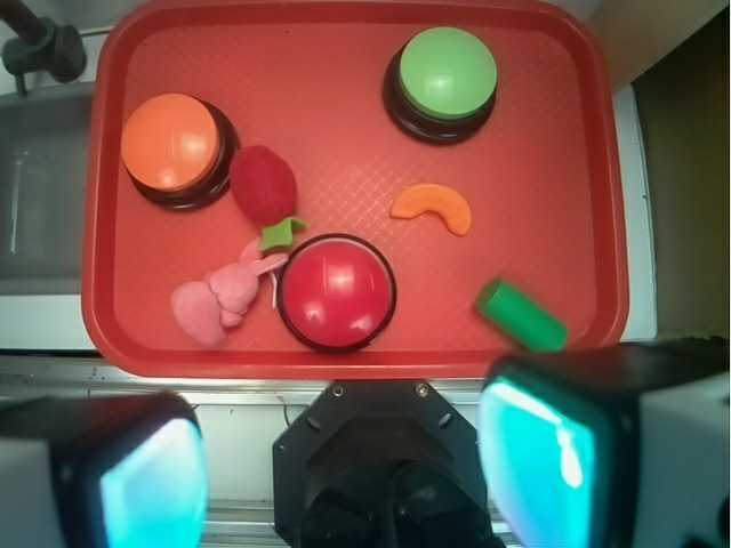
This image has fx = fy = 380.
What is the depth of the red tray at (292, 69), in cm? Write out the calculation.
Physical size ≈ 40.2 cm
Edges: (88, 189), (619, 189)
Size in the image = 619 - 88 = 531 px
Depth = focal length · physical size / size in the image = 380 · 40.2 / 531 = 28.8 cm
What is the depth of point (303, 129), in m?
0.288
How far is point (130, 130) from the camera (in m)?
0.255
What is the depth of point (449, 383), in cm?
27.0
